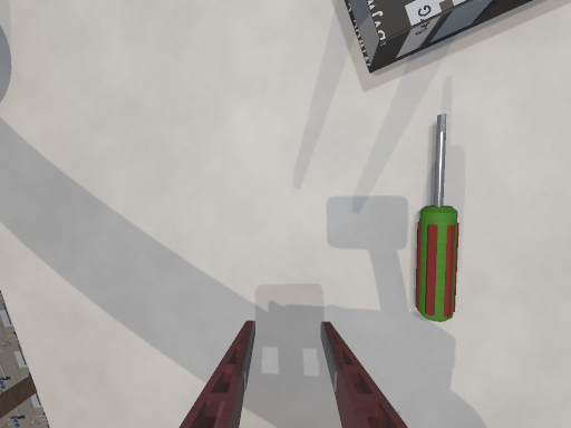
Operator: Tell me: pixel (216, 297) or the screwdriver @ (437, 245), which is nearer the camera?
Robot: The screwdriver @ (437, 245)
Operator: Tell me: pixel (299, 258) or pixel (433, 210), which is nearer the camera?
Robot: Pixel (433, 210)
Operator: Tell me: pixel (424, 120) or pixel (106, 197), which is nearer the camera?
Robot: Pixel (424, 120)
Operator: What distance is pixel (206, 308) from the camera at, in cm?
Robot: 19.5 cm
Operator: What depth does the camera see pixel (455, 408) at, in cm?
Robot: 17.2 cm
